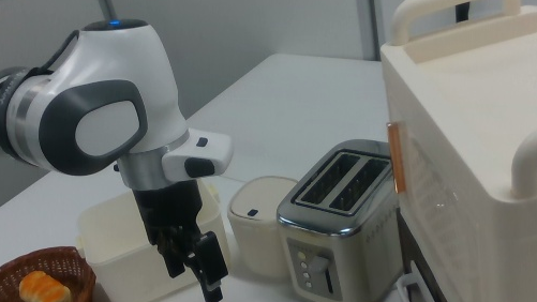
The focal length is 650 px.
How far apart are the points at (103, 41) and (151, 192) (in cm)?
18.3
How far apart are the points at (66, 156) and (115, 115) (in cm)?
6.1
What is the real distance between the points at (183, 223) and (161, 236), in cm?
5.6
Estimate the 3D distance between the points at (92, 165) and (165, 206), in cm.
12.3
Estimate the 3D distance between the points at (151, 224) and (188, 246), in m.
0.051
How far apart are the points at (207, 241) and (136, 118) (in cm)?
17.1
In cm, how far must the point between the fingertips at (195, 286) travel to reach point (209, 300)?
5.1
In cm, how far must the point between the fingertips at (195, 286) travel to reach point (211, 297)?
5.7
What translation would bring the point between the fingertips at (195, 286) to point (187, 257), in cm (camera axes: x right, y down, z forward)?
-0.4, -4.5, -6.5
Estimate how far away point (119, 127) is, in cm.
63.8
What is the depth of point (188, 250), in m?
0.771
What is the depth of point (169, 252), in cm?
85.0
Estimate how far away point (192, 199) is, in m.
0.752
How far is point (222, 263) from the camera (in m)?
0.754
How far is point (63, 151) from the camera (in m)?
0.614
